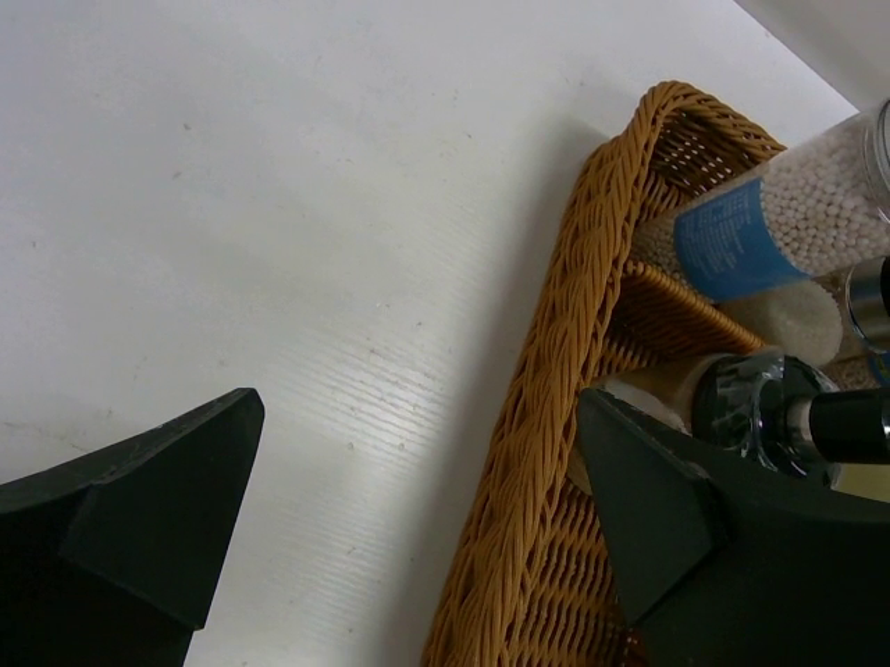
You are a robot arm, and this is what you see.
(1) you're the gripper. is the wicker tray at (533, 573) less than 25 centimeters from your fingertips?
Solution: Yes
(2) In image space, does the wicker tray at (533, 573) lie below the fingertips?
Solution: Yes
